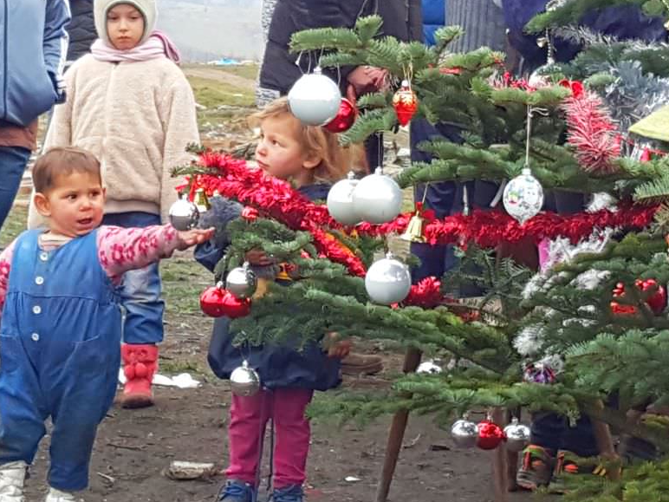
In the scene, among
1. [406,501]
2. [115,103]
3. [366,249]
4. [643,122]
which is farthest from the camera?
[115,103]

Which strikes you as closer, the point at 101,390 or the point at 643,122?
the point at 643,122

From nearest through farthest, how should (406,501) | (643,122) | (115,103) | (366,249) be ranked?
1. (643,122)
2. (366,249)
3. (406,501)
4. (115,103)

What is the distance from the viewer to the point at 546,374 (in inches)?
152

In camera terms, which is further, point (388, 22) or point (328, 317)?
point (388, 22)

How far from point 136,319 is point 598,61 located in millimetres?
2786

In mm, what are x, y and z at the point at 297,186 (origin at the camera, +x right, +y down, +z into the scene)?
(-111, -194, 4714)

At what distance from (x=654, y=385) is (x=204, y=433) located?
9.67 feet

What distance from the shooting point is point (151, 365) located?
253 inches

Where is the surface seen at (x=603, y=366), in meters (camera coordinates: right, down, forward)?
(0.57, 0.24, 3.32)

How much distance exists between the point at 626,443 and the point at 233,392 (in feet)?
3.85

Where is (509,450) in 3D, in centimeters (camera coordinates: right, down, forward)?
(55, 63, 490)

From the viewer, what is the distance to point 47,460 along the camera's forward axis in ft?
18.3

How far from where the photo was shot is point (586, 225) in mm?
3909

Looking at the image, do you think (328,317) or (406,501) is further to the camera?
(406,501)

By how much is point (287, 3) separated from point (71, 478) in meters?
2.13

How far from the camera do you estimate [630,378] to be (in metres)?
3.32

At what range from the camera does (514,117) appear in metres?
3.86

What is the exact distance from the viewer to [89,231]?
4.84 m

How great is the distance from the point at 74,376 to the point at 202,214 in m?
0.77

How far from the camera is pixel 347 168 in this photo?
4871mm

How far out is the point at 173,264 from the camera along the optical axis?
9856 millimetres

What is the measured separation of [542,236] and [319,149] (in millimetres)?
1044
